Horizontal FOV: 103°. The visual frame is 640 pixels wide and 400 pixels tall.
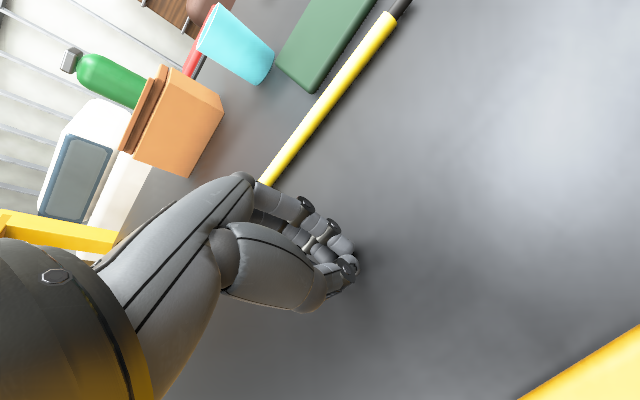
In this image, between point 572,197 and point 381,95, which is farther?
point 381,95

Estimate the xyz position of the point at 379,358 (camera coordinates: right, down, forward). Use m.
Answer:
(0.029, 0.078, 0.125)

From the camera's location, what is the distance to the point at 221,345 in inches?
9.18

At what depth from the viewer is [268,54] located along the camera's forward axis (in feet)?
1.213

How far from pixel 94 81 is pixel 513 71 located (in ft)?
7.920

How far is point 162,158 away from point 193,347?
0.515 metres

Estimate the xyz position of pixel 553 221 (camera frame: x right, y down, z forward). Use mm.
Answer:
(87, 8, 95)

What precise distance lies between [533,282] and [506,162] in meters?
0.050

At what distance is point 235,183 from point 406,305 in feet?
0.321

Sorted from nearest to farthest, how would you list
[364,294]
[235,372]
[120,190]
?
[364,294] → [235,372] → [120,190]

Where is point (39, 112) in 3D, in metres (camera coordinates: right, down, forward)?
(-3.646, -1.137, 3.328)

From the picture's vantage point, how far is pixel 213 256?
0.072m

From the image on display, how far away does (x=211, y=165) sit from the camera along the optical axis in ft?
1.444

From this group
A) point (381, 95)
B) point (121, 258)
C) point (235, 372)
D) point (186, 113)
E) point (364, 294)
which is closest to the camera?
point (121, 258)

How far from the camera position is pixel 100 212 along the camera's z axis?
2703mm

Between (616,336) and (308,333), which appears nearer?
(616,336)

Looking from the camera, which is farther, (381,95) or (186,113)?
(186,113)

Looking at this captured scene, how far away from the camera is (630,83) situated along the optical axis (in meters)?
0.092

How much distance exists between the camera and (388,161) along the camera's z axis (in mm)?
161

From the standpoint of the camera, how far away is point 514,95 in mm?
119

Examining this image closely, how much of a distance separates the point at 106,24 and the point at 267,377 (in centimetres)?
430.7

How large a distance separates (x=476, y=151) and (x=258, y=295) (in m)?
0.117

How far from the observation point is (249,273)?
77 mm
